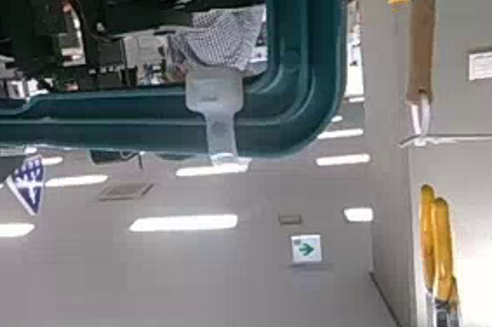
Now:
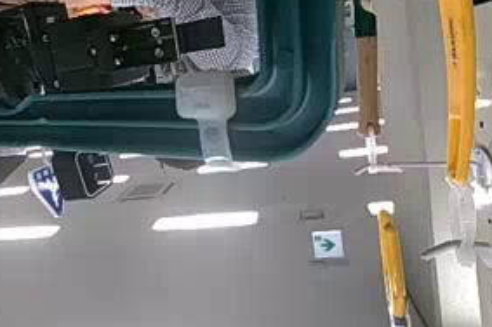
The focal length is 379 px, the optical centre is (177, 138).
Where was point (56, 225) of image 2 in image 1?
[30, 223]
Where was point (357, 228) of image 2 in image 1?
[335, 234]
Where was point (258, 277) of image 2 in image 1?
[236, 280]
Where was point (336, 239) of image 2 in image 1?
[315, 243]
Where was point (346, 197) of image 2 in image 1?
[323, 204]
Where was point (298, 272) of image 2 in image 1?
[276, 276]
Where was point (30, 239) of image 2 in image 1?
[2, 237]
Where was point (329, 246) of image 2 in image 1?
[308, 250]
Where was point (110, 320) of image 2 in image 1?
[84, 322]
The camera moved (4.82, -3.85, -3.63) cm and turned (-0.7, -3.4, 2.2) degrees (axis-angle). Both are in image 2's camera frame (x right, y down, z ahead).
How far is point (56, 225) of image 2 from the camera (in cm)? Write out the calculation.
Match in image 1: (30, 223)
Lens distortion: small
Corrected for the turn = (30, 223) rotated by (0.7, 3.4, -2.2) degrees = (59, 221)
Shift in y = 221 - 225 = -4 px, too small to triangulate
Depth by eye ≈ 440.7 cm
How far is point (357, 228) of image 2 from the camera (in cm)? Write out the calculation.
Match in image 1: (335, 234)
Lens distortion: small
Corrected for the turn = (335, 234) rotated by (0.7, 3.4, -2.2) degrees = (365, 225)
Shift in x = 365 - 357 = 8 px, too small to triangulate
Depth by eye ≈ 320.5 cm
